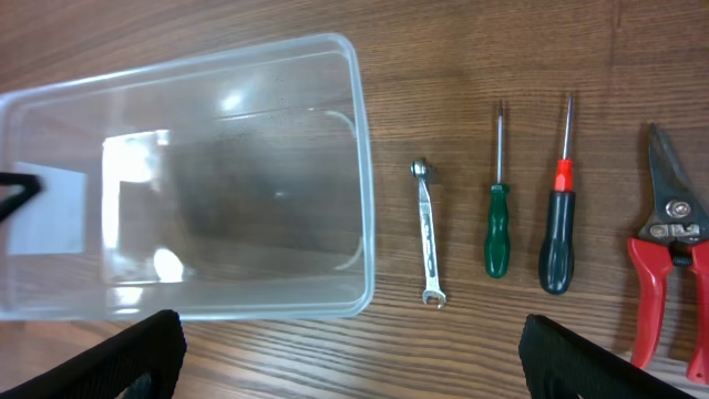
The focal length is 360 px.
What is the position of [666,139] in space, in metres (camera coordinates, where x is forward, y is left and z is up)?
(0.242, -0.214, 0.040)

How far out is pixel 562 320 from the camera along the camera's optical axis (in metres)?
0.275

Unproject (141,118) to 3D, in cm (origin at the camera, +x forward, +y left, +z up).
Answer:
(43.0, 25.3, 9.6)

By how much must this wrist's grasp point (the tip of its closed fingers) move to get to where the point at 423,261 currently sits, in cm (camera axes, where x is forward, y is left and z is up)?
(21.8, -6.3, -2.0)

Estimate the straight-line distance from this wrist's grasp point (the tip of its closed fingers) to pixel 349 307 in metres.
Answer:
0.258

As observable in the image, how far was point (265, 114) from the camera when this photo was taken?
14.34 inches

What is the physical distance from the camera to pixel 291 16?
1.139 feet

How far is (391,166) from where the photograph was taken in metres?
0.319

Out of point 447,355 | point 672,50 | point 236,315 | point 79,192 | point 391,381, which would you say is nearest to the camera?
point 672,50

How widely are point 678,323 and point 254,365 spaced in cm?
37.5

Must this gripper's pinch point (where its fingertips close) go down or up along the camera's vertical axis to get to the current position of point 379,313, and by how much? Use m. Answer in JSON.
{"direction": "down", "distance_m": 0.071}

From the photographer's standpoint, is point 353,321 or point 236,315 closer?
point 353,321

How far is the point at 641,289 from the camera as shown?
247 millimetres

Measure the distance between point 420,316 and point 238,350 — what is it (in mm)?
213

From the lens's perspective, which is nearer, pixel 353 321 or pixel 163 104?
pixel 353 321

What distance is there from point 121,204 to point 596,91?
1.697 ft

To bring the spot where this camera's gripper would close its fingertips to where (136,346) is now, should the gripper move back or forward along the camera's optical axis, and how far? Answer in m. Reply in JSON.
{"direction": "back", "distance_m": 0.020}

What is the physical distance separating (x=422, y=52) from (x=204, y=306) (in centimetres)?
35.4

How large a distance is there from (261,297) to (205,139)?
0.183m

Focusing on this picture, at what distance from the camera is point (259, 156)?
370 mm

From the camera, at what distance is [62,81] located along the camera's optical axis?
0.485m

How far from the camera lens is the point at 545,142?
0.892 ft

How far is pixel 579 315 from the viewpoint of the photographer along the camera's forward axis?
0.270 meters

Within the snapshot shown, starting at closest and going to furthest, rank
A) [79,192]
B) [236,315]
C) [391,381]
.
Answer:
1. [391,381]
2. [236,315]
3. [79,192]

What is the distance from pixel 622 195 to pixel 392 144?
6.91 inches

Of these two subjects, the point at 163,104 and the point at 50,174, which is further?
the point at 50,174

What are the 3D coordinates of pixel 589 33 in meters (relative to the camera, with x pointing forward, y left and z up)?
(0.257, -0.172, 0.119)
